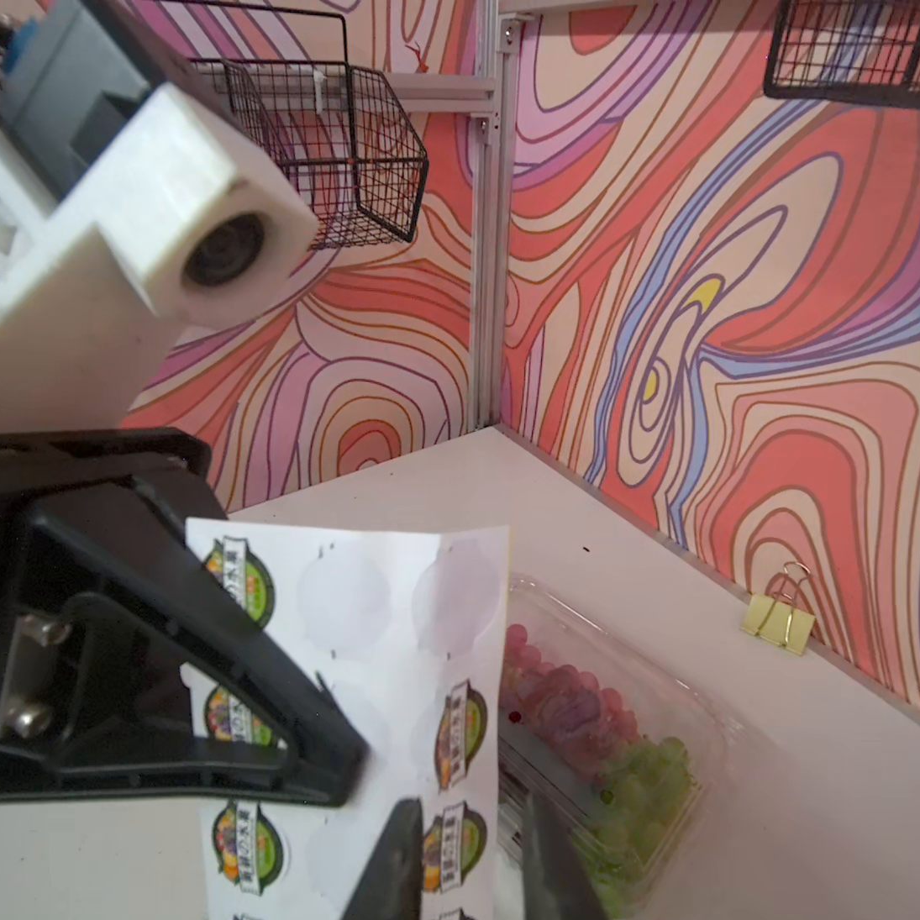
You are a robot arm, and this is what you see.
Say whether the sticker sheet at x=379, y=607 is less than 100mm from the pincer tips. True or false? True.
